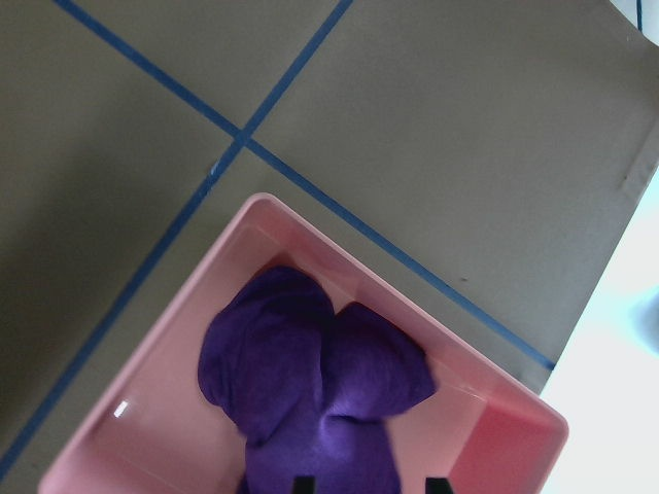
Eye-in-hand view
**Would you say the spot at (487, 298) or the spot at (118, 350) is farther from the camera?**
the spot at (487, 298)

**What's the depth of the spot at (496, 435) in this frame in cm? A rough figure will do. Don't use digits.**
forty-five centimetres

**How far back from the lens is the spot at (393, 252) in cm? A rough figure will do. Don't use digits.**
forty-six centimetres

